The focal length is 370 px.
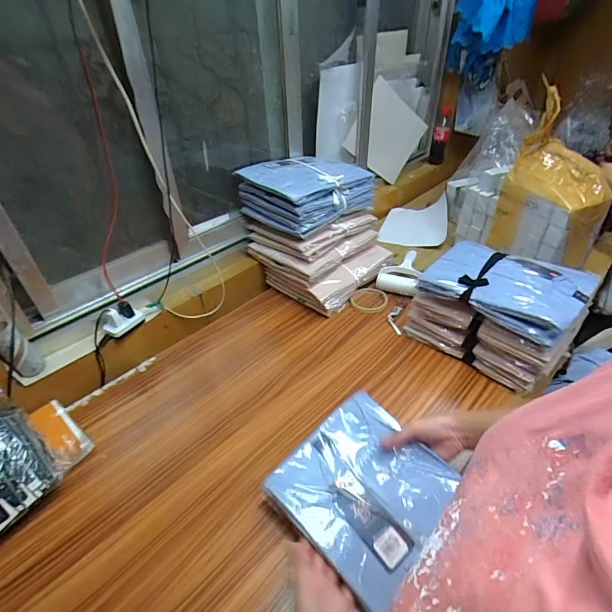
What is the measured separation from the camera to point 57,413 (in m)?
0.654

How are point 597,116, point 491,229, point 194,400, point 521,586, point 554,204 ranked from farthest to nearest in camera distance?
point 597,116 → point 491,229 → point 554,204 → point 194,400 → point 521,586

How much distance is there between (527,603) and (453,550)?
0.071 meters

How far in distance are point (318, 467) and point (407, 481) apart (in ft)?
0.415

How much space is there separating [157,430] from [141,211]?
29.28 inches

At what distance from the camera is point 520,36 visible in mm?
1081

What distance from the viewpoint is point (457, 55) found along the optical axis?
1.194 m

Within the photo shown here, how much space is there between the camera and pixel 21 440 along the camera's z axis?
1.756 ft

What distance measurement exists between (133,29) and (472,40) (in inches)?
42.51

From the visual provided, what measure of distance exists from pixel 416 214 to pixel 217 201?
0.710 m

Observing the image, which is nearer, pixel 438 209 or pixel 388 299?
pixel 388 299

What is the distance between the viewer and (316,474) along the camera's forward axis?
0.516 metres

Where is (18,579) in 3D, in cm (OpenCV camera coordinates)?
(-37.3, 35.4, 47.9)

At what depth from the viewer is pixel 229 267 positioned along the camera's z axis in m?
0.905

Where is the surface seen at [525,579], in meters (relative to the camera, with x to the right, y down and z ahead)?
(0.104, 0.130, 0.175)

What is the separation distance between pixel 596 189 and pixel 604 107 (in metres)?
1.139

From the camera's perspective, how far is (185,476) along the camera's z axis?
57.8 centimetres

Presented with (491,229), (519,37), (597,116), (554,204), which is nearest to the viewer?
(554,204)

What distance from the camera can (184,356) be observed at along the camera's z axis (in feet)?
2.577

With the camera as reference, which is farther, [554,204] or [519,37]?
[519,37]

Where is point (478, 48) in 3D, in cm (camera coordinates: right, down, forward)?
(55.3, -82.9, 119.0)

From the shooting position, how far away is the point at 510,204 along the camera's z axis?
85.4 centimetres

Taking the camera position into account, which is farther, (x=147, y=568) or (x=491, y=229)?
(x=491, y=229)
